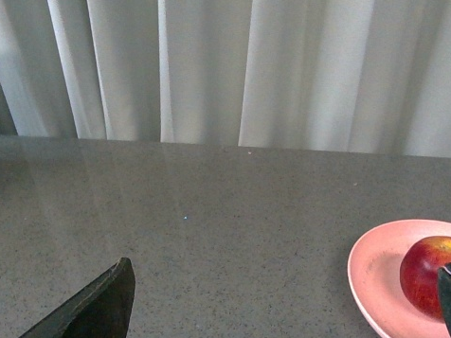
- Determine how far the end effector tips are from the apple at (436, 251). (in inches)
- 12 inches
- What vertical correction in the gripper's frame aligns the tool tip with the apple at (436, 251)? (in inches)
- 6 inches down
